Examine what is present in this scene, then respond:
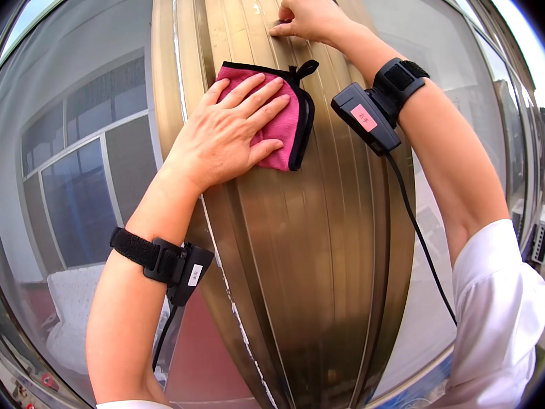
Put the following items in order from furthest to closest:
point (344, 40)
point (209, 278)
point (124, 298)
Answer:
point (209, 278)
point (344, 40)
point (124, 298)

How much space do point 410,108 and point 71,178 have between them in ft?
7.62

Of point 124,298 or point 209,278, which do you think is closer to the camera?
point 124,298

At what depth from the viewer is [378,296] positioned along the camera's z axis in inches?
13.27

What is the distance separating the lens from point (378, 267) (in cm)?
32.7

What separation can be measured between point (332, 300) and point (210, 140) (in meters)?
0.60

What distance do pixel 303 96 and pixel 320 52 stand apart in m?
0.10

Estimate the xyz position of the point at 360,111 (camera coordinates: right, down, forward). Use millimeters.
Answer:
(78, -81, 160)

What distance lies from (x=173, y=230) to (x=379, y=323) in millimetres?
410

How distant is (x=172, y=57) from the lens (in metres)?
0.20

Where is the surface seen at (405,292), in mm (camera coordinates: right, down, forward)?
(269, 174, 334)

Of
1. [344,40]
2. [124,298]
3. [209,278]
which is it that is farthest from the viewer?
[209,278]

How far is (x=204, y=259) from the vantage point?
0.21 m

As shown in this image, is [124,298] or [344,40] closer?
[124,298]

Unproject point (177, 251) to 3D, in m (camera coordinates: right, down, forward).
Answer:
(-0.082, 0.040, 0.166)

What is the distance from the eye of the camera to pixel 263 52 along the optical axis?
23.7 cm

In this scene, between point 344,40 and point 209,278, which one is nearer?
point 344,40

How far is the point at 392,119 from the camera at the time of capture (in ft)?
0.52

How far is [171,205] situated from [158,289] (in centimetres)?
7.3

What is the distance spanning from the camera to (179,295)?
7.27 inches

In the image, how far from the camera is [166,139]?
0.706 ft

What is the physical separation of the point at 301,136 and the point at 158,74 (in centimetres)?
20.4

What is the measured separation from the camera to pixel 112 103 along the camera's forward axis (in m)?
2.21
